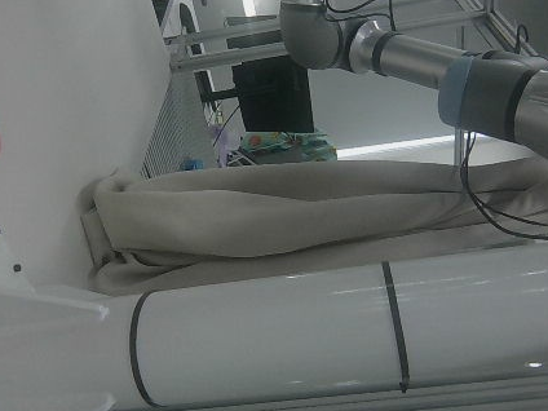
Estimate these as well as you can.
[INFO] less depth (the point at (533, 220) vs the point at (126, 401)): the point at (126, 401)
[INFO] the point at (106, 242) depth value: 99.5 centimetres
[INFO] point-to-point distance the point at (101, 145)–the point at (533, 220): 76.8 centimetres
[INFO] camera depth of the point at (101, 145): 111.3 centimetres
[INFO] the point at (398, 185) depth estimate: 104.1 centimetres
